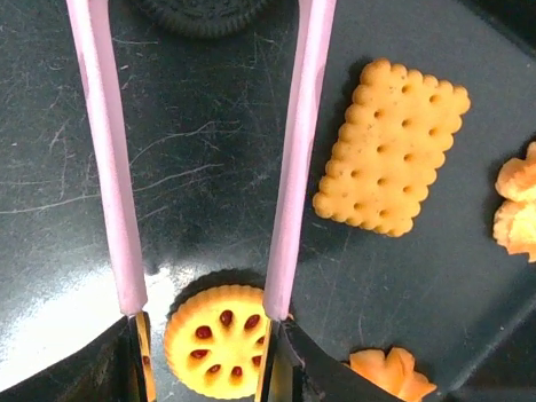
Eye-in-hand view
Turning the picture a quarter turn counterclockwise, is the black round cookie at pixel (201, 13) then below or above the scalloped orange cookie at pixel (403, 116)?
a: below
b: above
Answer: a
From the camera's viewpoint, on which side of the black round cookie at pixel (201, 13) is the scalloped orange cookie at pixel (403, 116) not located: left or right?
a: left
b: right
Answer: a
